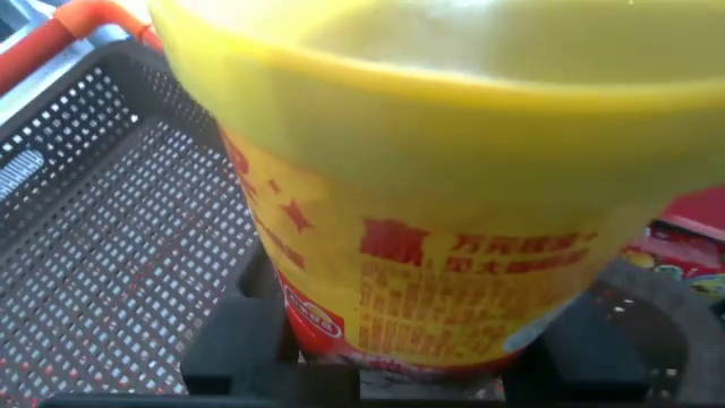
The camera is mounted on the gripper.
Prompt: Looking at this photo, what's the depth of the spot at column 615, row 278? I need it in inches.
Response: Approximately 8.0 inches.

